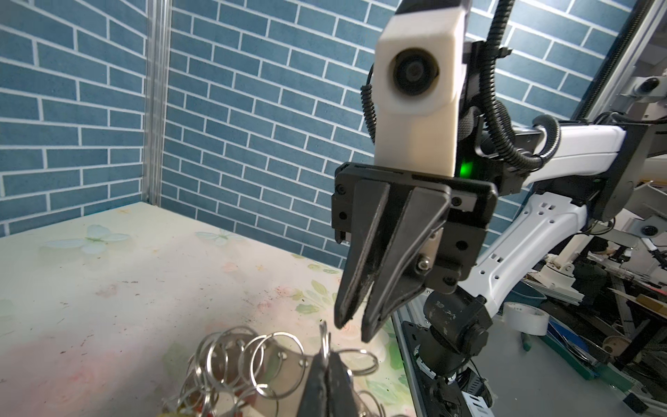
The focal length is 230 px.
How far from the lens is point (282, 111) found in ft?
1.98

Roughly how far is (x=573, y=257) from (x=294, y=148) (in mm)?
1250

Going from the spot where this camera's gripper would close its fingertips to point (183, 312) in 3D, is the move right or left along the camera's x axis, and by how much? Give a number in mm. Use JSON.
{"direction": "left", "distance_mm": 220}

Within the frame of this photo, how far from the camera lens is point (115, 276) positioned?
1.279 feet

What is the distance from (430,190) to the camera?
125 mm

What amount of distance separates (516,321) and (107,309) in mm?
869

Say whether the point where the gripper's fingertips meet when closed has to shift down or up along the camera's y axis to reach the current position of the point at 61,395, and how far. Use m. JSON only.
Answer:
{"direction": "down", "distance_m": 0.106}

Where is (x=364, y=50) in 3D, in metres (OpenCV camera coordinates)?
(0.092, -0.384, 0.540)

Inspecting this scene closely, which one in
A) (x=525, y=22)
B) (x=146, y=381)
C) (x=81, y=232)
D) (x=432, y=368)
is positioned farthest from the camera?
(x=525, y=22)

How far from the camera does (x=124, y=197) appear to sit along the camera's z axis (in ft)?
2.04

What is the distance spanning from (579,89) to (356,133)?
0.49 meters

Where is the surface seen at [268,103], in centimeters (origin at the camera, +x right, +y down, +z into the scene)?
(-14.5, -29.9, 60.1)

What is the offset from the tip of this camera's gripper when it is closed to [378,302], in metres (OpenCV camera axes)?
(0.027, -0.018, 0.018)

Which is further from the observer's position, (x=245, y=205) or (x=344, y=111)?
(x=245, y=205)

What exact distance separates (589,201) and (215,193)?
0.79 meters

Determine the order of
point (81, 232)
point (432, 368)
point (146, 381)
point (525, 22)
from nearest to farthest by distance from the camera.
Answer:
point (146, 381), point (432, 368), point (81, 232), point (525, 22)

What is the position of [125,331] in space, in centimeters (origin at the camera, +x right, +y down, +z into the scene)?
(-26.5, 12.8, 31.2)

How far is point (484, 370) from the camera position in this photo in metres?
0.46

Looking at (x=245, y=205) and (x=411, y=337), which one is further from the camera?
(x=245, y=205)

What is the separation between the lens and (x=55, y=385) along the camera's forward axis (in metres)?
0.24

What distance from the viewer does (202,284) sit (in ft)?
1.43

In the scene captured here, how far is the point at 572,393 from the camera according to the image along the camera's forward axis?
47.5 centimetres

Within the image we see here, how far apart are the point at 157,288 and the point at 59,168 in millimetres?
323

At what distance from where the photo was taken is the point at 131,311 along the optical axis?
0.34m

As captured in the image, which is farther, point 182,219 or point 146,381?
point 182,219

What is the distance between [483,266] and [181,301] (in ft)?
1.59

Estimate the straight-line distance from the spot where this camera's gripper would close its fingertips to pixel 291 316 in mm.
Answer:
356
